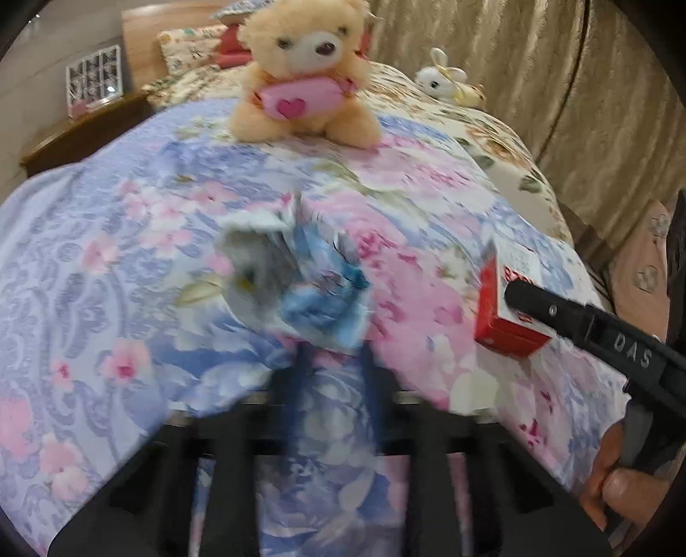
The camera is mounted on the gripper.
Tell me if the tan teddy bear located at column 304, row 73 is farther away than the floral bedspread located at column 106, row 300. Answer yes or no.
yes
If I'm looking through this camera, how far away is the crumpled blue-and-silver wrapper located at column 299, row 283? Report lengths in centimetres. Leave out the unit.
10.5
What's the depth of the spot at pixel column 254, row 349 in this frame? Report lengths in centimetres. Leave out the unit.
12.5
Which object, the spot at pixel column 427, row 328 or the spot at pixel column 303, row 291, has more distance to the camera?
spot at pixel column 427, row 328
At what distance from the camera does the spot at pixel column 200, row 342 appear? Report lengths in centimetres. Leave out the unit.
12.1
